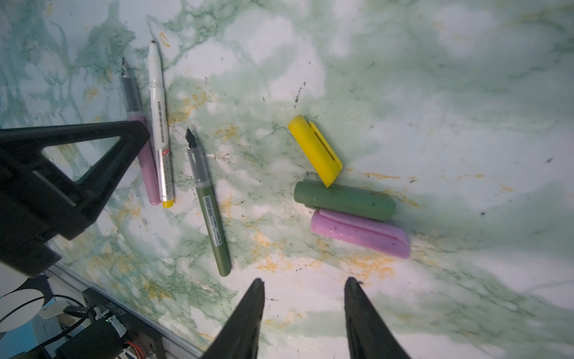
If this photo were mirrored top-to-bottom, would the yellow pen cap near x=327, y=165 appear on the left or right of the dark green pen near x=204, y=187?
Right.
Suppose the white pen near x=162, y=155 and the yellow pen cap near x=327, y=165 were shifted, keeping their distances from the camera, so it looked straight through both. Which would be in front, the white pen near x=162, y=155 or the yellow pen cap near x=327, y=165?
The yellow pen cap.
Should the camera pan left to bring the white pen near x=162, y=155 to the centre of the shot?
Yes.
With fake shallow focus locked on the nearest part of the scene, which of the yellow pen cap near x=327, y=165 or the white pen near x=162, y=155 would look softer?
The white pen.
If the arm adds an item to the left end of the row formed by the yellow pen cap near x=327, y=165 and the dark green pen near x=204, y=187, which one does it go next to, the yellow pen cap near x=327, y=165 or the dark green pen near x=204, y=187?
The dark green pen.
